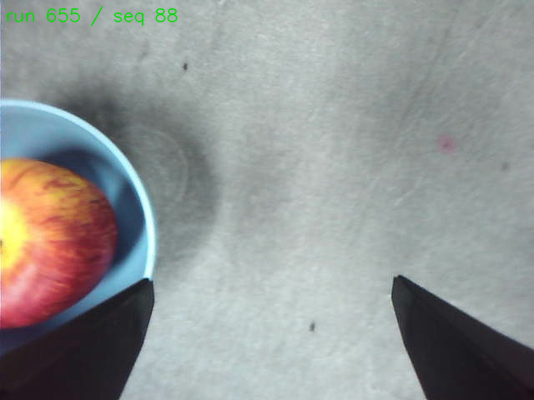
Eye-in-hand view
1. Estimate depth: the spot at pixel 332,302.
~21.7 centimeters.
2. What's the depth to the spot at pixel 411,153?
~22.3 centimeters.
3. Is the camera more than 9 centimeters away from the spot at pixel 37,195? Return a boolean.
True
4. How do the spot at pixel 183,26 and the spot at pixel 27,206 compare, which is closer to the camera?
The spot at pixel 27,206.
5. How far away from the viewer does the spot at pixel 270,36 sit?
~22.0 centimeters.
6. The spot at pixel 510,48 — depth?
~22.9 centimeters.
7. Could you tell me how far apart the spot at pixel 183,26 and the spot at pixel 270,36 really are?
~5.0 centimeters.
